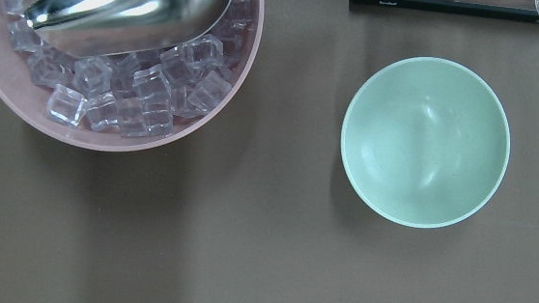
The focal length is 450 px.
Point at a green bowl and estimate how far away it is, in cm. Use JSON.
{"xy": [426, 142], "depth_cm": 40.2}
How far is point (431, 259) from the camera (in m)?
0.409
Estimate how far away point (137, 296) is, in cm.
39.6
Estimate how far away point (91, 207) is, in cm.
39.5
